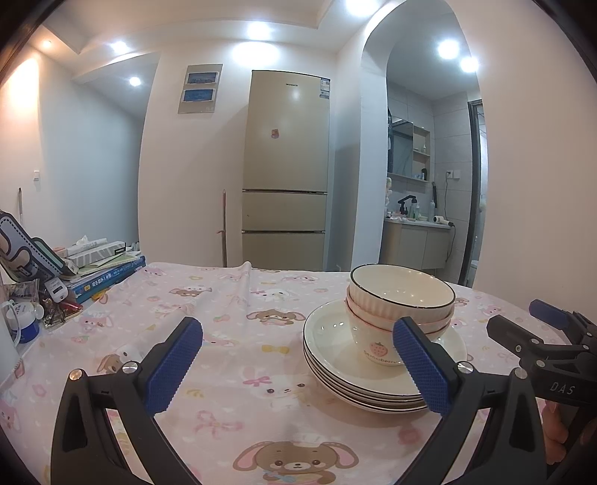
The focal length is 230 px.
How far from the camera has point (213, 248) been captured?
1.740 metres

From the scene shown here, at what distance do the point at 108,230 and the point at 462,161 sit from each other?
14.875ft

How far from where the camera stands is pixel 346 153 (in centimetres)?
166.3

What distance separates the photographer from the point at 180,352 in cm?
8.1

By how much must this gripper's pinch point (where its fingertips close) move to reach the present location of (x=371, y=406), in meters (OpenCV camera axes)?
(0.063, 0.097, 0.025)

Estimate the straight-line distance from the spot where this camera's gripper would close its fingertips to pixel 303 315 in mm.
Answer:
267

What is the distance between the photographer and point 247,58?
1.445 meters

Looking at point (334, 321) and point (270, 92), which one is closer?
point (334, 321)

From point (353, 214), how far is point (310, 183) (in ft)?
1.394

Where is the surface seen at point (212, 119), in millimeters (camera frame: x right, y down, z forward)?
(-690, -1075, 1541)

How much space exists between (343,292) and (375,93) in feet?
5.333

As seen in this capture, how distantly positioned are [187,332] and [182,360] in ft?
0.045

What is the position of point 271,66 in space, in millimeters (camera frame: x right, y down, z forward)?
(-237, -1628, 1519)

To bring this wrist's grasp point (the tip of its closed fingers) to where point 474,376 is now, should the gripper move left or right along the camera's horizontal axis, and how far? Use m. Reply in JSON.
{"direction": "right", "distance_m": 0.062}

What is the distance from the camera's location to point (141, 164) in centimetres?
148.0

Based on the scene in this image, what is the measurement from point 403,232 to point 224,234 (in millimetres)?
1346

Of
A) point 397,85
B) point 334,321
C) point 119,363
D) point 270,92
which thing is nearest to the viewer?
point 119,363

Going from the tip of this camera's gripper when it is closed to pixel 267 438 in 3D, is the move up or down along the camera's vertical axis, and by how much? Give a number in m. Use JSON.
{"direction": "down", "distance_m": 0.125}

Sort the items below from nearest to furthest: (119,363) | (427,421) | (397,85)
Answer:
(427,421), (119,363), (397,85)

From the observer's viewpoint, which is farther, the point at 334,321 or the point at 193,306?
the point at 193,306

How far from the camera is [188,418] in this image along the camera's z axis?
6.03 inches

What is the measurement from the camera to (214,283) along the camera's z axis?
0.493m

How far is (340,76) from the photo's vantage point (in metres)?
1.600

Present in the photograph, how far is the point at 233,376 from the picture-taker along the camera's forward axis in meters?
0.221

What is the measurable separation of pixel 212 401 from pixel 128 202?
4078 mm

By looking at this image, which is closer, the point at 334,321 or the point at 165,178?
the point at 334,321

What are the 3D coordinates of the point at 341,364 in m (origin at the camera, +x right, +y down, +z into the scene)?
(0.050, 0.128, 0.236)
